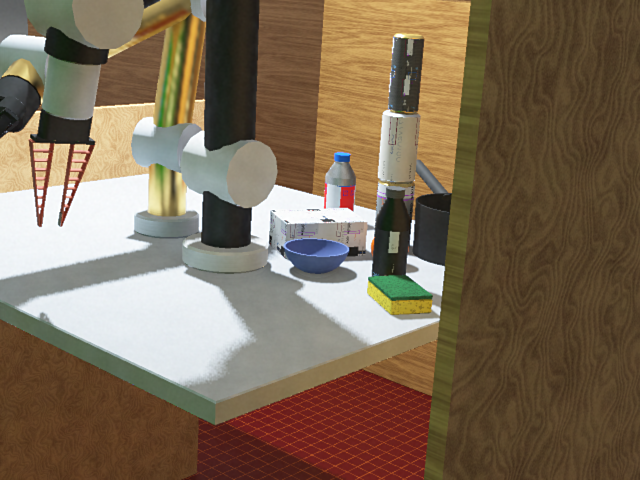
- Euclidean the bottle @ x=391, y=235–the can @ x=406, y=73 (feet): 1
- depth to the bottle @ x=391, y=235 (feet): 5
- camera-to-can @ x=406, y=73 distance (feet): 6
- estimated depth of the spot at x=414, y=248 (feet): 6
